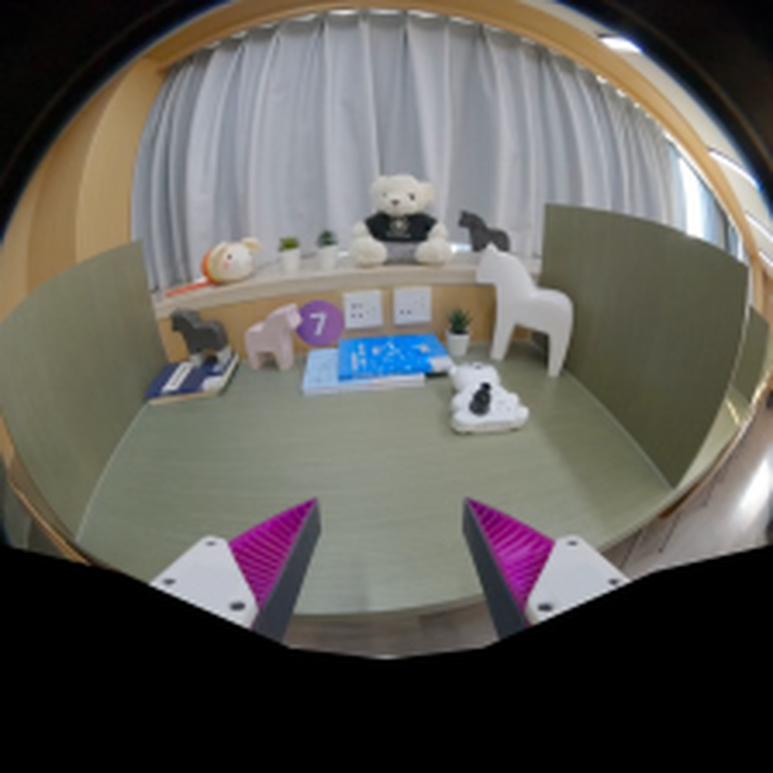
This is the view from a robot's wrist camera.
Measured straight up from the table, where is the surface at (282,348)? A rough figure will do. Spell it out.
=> Six centimetres
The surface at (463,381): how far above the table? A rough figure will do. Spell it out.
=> Five centimetres
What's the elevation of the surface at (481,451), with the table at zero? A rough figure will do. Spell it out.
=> Zero centimetres
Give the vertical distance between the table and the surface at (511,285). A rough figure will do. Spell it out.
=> Nineteen centimetres
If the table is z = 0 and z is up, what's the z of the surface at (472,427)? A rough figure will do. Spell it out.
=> Two centimetres
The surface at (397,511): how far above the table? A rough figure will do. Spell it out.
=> Zero centimetres
